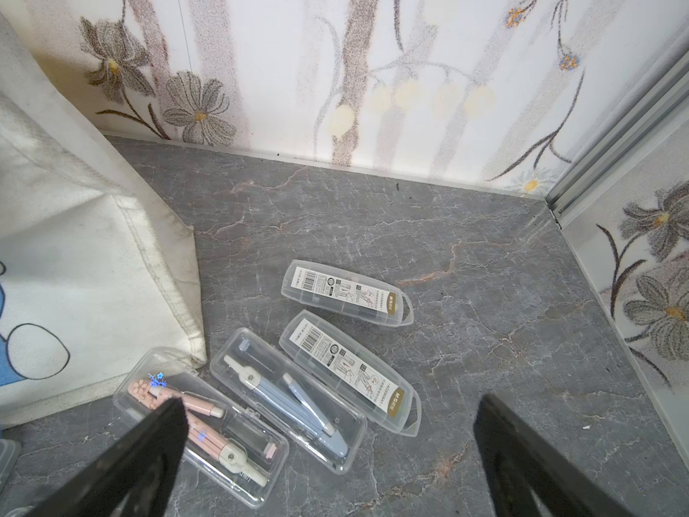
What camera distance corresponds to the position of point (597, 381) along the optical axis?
0.337m

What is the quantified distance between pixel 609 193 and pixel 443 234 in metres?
0.271

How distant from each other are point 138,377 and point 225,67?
13.64 inches

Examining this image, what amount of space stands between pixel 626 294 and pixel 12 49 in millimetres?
660

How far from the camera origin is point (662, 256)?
0.396 meters

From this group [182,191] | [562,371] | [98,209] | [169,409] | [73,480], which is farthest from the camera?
[182,191]

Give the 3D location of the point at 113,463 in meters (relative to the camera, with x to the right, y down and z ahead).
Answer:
(-0.054, 0.044, 0.065)

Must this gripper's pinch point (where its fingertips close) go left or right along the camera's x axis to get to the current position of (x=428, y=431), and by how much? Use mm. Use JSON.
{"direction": "right", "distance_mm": 80}

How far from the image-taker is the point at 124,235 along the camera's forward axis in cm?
15.4

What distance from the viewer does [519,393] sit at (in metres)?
0.311

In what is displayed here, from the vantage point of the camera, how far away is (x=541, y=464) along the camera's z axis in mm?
72

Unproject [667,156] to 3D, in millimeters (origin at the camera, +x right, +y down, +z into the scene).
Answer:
(409, -122, 395)

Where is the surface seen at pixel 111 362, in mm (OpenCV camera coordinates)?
(-188, 78, 224)

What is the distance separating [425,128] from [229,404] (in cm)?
41.3

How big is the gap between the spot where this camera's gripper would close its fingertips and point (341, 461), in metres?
0.178

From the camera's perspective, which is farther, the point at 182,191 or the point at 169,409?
the point at 182,191

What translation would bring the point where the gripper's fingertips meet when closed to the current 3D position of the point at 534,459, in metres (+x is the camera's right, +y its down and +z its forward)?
(0.051, -0.004, -0.023)

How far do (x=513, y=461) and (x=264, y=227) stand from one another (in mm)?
325

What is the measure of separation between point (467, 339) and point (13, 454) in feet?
1.314

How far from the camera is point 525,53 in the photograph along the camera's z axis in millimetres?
356

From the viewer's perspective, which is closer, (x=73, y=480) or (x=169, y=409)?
(x=73, y=480)

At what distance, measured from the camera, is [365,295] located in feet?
1.024

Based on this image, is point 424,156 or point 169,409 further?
point 424,156

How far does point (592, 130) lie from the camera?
0.442 m

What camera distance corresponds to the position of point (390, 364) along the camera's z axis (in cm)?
29.9

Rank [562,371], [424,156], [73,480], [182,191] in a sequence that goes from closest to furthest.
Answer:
[73,480] → [562,371] → [182,191] → [424,156]

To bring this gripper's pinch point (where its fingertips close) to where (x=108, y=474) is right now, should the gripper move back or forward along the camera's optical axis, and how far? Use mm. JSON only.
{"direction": "back", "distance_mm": 33}
